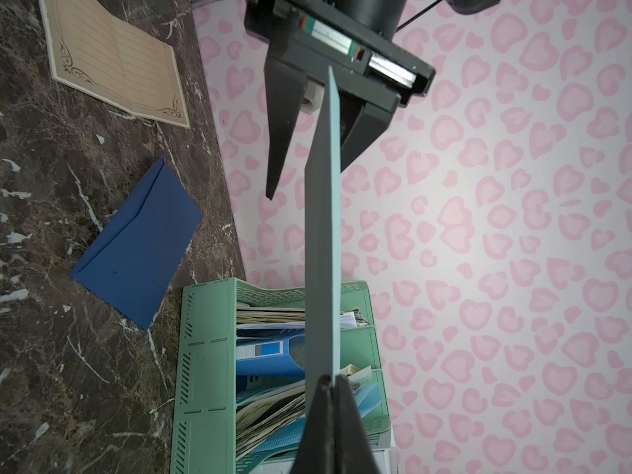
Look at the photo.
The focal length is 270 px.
Point (342,48) and point (128,120): which of them is farther from the lens?
A. point (128,120)
B. point (342,48)
=> A
Point (385,435) and point (625,459): which of them is farther from the lens?
A. point (385,435)
B. point (625,459)
=> B
Point (534,143) and point (245,355): which of them is farther from the lens?
A. point (534,143)
B. point (245,355)
=> A
please estimate depth for point (390,435)
A. 27.3 inches
B. 10.4 inches
C. 44.4 inches
D. 16.8 inches
=> D
how far between point (128,120) and point (342,48)
A. 9.1 inches
B. 39.1 inches
C. 14.8 inches
D. 24.0 inches
=> C
distance from point (534,143) to point (385,435)?
A. 24.5 inches
B. 51.0 inches
=> A
